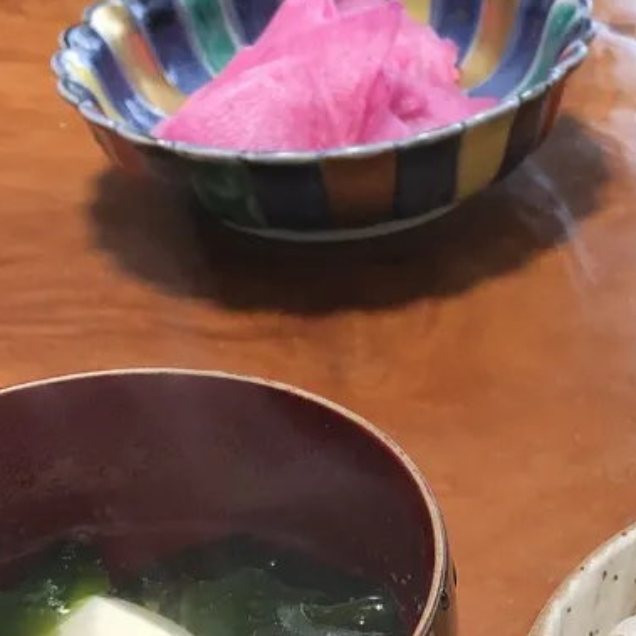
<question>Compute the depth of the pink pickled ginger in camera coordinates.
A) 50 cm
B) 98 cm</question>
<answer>A) 50 cm</answer>
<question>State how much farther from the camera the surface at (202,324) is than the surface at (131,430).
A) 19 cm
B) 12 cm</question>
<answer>B) 12 cm</answer>
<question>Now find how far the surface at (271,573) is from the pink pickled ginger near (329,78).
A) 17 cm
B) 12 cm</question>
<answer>A) 17 cm</answer>
